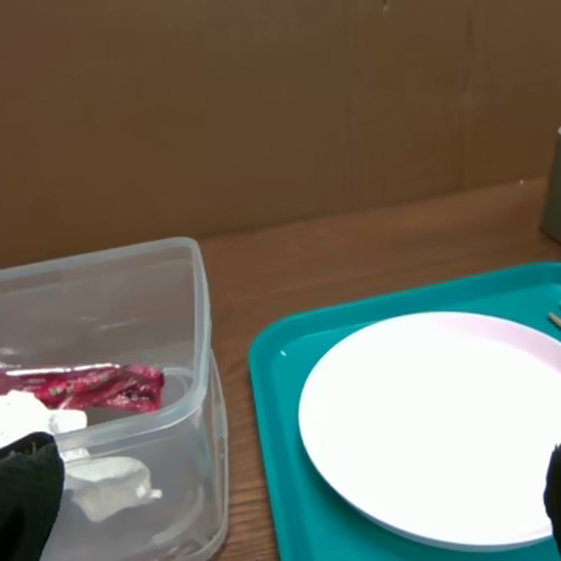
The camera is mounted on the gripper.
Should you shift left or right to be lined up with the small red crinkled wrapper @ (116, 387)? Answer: Left
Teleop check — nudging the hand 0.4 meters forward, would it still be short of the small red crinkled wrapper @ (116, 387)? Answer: Nope
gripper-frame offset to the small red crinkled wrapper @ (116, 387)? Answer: Left 0.124 meters, down 0.135 meters, forward 0.195 meters
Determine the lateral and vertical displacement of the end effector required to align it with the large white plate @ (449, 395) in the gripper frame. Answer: Right 0.094 meters, down 0.140 meters
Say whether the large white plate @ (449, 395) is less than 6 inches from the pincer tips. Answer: Nope
